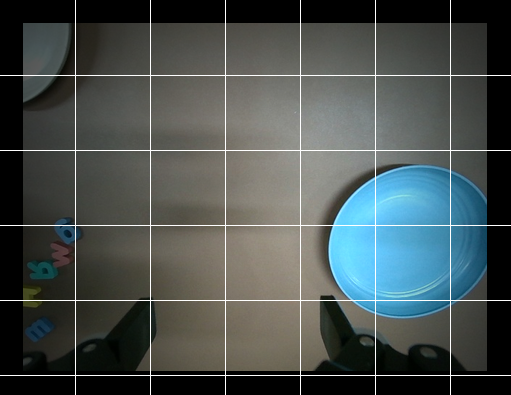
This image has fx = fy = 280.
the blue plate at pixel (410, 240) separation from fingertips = 28 cm.
